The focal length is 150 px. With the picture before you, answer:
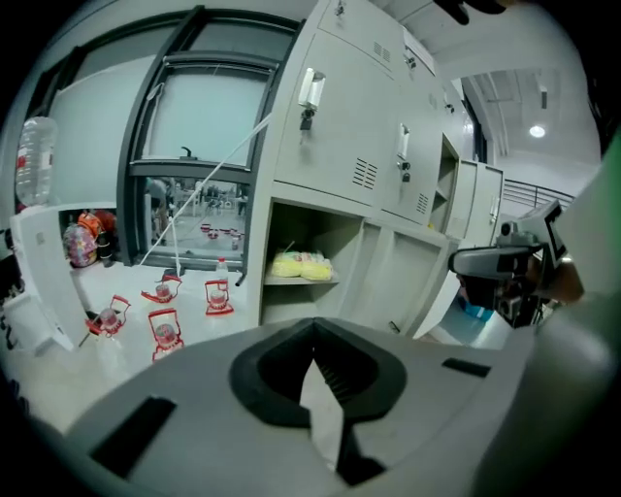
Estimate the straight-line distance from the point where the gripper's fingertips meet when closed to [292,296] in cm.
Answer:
59.5

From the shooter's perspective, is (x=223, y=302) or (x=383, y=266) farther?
(x=223, y=302)

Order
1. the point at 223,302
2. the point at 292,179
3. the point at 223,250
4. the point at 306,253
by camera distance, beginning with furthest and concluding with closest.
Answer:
the point at 223,250
the point at 223,302
the point at 306,253
the point at 292,179

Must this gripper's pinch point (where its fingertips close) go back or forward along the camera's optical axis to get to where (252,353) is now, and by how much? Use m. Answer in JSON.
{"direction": "back", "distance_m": 0.052}

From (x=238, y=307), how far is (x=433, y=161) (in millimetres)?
1063

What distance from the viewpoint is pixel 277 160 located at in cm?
24.8

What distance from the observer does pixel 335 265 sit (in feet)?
1.672

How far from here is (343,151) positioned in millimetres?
286

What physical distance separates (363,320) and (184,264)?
3.721 ft

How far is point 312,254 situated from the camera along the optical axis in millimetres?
466

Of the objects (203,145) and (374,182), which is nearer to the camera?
(374,182)

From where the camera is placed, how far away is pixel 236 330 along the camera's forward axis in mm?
501

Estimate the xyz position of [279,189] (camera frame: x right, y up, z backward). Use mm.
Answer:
(-60, 108, -267)

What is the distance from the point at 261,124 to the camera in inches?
20.56

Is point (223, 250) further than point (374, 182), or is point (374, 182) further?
point (223, 250)

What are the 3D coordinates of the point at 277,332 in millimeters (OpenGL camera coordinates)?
(-21, -53, -81)

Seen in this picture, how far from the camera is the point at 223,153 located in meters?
0.755

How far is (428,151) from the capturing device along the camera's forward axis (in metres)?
0.382

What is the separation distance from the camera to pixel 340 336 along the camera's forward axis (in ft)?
0.255

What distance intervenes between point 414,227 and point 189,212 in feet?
4.288

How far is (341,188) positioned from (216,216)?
97.2 centimetres

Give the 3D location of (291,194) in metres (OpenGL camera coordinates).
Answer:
(-0.039, 0.101, -0.278)

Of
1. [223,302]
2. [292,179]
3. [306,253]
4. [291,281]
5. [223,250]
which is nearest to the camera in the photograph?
[292,179]

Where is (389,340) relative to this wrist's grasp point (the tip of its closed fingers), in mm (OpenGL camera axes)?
(37, -1, 40)

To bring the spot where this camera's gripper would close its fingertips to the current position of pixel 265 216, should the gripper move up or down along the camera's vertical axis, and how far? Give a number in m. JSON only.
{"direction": "up", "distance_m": 0.110}

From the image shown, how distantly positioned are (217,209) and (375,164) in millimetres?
1016

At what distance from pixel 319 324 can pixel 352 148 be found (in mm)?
351
